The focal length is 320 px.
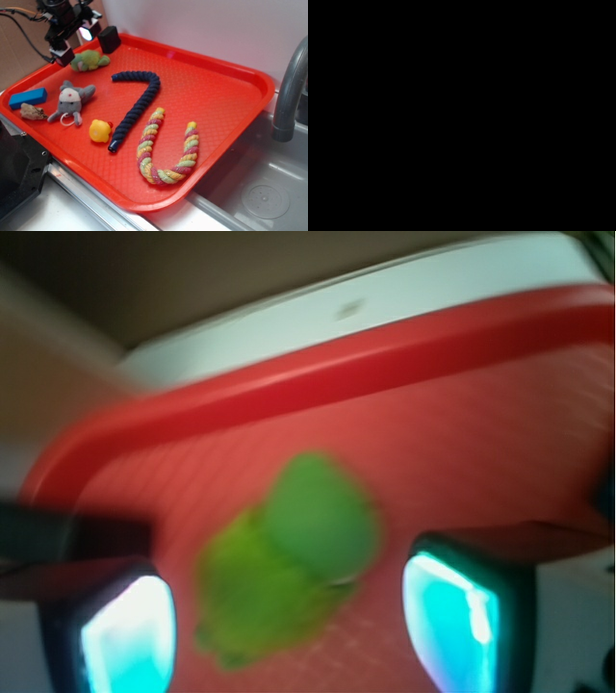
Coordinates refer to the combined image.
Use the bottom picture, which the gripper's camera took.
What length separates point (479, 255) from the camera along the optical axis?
121mm

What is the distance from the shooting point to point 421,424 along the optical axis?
0.112 metres

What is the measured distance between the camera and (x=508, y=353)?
0.346ft

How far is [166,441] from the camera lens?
0.128 meters

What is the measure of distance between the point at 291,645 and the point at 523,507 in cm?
9.0

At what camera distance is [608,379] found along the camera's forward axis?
3.94 inches

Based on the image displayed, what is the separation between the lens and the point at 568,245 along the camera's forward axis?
4.47 inches

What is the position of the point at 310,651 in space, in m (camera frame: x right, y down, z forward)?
(0.006, 0.063, 0.105)

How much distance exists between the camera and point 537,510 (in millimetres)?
99

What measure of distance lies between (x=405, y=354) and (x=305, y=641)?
3.99 inches

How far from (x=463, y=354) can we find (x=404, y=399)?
0.024m

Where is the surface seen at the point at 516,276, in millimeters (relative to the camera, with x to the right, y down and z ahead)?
(89, -76, 116)

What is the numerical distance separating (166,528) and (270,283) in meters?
0.110

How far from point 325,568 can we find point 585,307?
120mm

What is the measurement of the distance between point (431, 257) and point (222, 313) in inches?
3.65

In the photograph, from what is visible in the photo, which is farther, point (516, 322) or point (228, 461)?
point (228, 461)

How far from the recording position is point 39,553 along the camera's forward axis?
0.288 ft

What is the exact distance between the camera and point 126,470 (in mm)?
133

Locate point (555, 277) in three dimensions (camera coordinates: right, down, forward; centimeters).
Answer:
(10.5, -7.5, 11.3)
